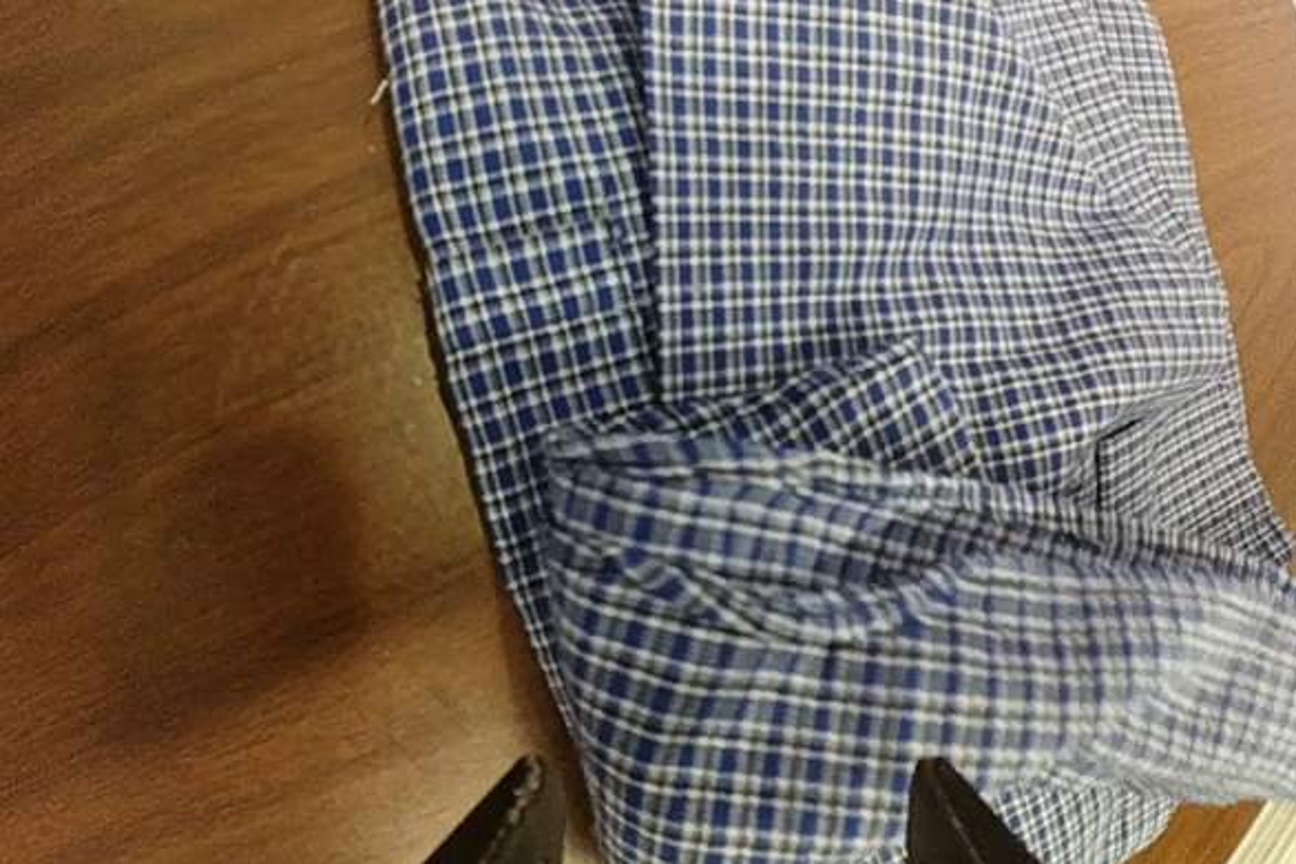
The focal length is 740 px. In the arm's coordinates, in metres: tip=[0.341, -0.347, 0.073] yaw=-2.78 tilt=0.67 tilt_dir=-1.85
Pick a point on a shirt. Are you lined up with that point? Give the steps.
Shirt: at (885, 301)
Where the gripper would land, going straight down: (651, 726)
Gap right in the image ~ 0.059 m
Gap up in the image ~ 0.086 m
Image right, in the arm's axes = (cos(yaw), sin(yaw)) = (cos(-2.78), sin(-2.78)) = (-0.935, -0.354)
Image up, in the arm's axes = (-sin(yaw), cos(yaw)) = (0.354, -0.935)
Move = gap right * image right + gap up * image up = 0.059 * (-0.935, -0.354) + 0.086 * (0.354, -0.935) = (-0.025, -0.101) m
Target = tip + move = (0.341, -0.347) + (-0.025, -0.101) = (0.316, -0.448) m
Distance to move = sqrt((-0.025)**2 + (-0.101)**2) = 0.104 m
Lined up (within 0.02 m)? 0.104 >= 0.02, so no
